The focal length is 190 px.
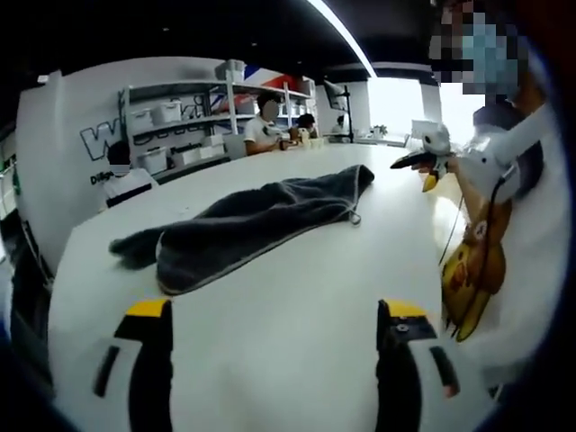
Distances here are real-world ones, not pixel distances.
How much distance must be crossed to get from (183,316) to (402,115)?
15.543 ft

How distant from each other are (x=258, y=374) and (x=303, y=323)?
7.5 centimetres

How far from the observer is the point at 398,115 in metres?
3.234

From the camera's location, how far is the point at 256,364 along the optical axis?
5.54 inches

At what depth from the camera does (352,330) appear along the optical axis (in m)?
0.161

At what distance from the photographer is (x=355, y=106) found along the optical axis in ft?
12.129

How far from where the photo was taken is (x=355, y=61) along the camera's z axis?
2.552m

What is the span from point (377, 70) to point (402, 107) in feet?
3.304

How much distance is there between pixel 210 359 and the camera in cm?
14.2

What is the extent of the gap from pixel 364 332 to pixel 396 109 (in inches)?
183.78

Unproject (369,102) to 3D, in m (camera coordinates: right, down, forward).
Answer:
(2.007, -2.646, 3.475)

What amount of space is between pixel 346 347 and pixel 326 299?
6.8 centimetres

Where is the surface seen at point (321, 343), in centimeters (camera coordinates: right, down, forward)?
(3.9, 12.7, 15.6)

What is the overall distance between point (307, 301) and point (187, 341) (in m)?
0.150

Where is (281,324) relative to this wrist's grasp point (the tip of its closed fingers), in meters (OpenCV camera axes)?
(0.001, 0.068, 0.058)

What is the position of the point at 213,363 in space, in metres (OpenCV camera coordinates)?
(-0.070, 0.149, 0.139)

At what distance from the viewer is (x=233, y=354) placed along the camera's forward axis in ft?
0.496

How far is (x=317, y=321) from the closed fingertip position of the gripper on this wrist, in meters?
0.093

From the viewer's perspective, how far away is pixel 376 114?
351.5 centimetres

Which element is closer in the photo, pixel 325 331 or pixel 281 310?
pixel 325 331

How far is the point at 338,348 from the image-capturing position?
5.74 inches
